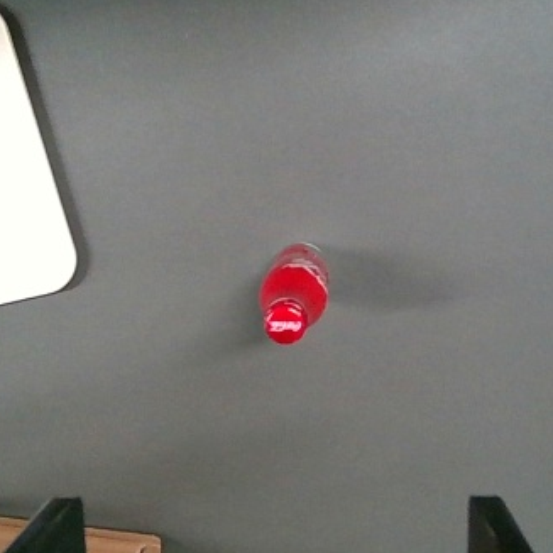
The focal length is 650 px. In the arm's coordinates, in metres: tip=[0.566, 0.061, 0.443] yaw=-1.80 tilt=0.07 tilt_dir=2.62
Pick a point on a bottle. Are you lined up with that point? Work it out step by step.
Bottle: pixel (293, 296)
Where the gripper would land: (310, 258)
Error right in the image ≈ -0.011 m
Error up in the image ≈ -0.015 m
Image right, in the arm's axes = (cos(yaw), sin(yaw)) = (cos(-1.80), sin(-1.80)) = (-0.227, -0.974)
Image up, in the arm's axes = (-sin(yaw), cos(yaw)) = (0.974, -0.227)
Move = error right · image right + error up · image up = -0.011 · (-0.227, -0.974) + (-0.015) · (0.974, -0.227) = (-0.012, 0.014) m
Target = tip + move = (0.566, 0.061) + (-0.012, 0.014) = (0.554, 0.075) m
Length of the move = √((-0.012)² + 0.014²) = 0.018 m
Lined up (within 0.02 m)? 0.018 < 0.02, so yes
